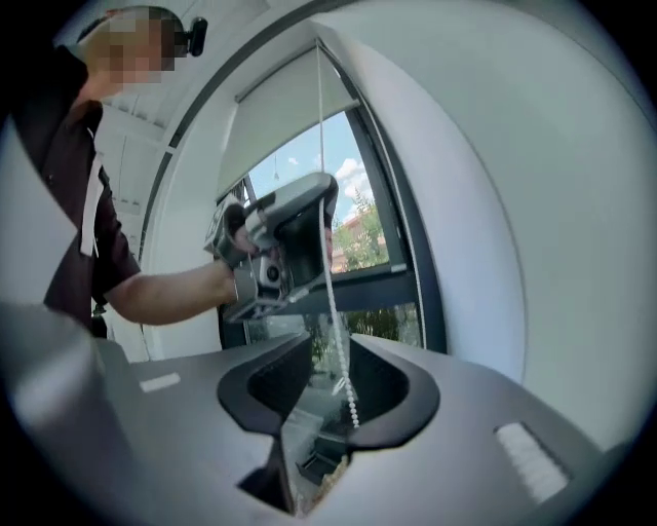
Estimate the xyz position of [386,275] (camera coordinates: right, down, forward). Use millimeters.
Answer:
(121, 33, 338)

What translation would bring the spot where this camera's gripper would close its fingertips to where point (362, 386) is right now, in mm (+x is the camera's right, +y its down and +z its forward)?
(25, 21, -30)

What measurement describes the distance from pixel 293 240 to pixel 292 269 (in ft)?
0.120

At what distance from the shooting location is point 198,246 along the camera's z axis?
1.741 feet

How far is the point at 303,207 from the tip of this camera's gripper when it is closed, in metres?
0.117

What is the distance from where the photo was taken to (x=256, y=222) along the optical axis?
6.02 inches

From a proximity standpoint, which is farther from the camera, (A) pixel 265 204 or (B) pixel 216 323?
(B) pixel 216 323

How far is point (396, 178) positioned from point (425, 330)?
0.326 meters

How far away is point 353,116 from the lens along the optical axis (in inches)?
15.44

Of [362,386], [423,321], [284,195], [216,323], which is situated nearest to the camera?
[362,386]

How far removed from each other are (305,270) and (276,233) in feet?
0.184

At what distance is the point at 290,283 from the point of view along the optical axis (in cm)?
18.9

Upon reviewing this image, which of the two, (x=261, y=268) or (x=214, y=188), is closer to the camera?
(x=261, y=268)

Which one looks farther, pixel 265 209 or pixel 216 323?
pixel 216 323

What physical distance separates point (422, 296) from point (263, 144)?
778 millimetres

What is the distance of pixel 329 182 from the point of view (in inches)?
5.48

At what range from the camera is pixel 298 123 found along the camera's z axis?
457mm

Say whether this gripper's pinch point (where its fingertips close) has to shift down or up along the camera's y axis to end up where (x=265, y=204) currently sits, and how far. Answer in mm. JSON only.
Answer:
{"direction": "up", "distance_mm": 111}

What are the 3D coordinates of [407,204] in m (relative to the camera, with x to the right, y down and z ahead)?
(0.155, -0.117, 0.295)

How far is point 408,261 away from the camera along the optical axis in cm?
31.4

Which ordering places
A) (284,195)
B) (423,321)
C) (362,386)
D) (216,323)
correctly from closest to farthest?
(362,386)
(284,195)
(423,321)
(216,323)

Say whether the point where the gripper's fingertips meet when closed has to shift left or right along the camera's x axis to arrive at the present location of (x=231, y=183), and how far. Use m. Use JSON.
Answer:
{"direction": "left", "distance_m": 0.469}

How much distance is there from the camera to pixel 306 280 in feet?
0.610

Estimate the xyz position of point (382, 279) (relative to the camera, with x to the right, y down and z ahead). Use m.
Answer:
(0.113, 0.043, 0.342)

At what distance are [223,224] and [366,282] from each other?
0.303 meters

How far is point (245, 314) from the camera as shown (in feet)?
0.521

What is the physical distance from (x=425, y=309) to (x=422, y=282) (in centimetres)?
5.6
